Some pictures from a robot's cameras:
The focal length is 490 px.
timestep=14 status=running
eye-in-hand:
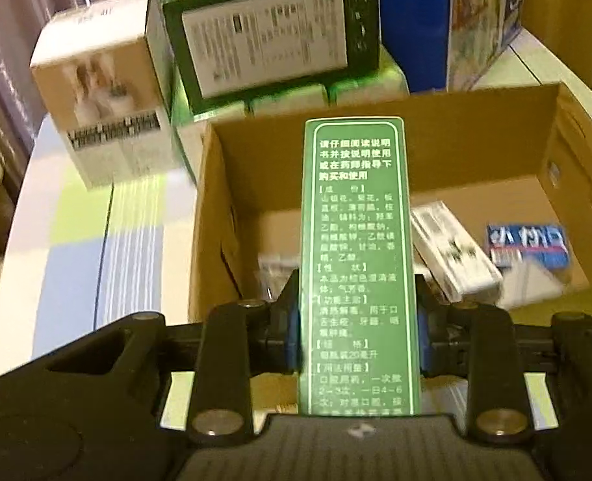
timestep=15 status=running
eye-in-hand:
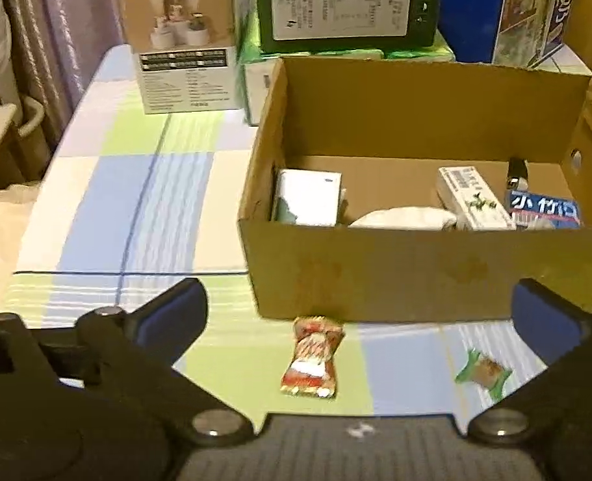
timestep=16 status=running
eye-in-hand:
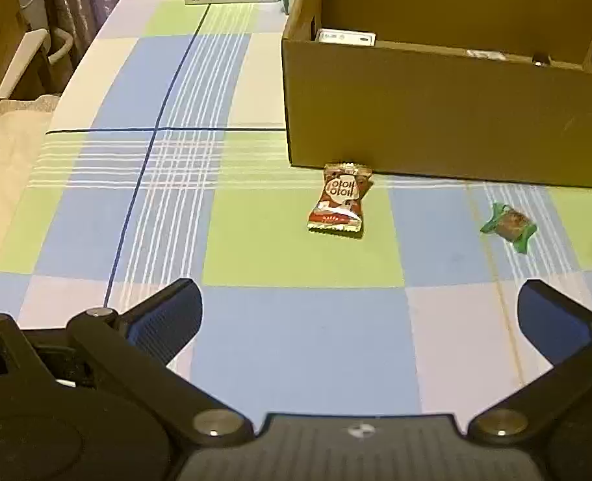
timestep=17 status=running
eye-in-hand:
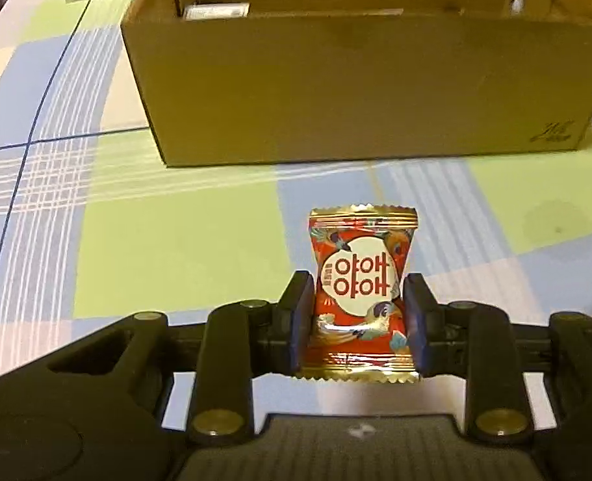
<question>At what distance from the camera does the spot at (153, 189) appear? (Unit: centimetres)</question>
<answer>35.4 centimetres.</answer>
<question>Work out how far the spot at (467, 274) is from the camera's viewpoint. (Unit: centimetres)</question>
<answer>30.2 centimetres.</answer>
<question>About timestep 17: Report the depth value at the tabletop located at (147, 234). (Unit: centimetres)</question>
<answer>33.1 centimetres.</answer>
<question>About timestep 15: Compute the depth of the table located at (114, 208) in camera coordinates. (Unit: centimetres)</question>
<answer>51.1 centimetres.</answer>
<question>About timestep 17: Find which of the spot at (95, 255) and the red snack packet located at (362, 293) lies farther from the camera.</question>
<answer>The spot at (95, 255).</answer>
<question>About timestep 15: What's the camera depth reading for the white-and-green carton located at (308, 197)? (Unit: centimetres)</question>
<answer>42.2 centimetres.</answer>
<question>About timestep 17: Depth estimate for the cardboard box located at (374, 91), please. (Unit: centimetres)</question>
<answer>30.1 centimetres.</answer>
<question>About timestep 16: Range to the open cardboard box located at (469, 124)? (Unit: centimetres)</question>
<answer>35.1 centimetres.</answer>
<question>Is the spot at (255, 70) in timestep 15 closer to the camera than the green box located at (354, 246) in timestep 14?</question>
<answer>No.</answer>
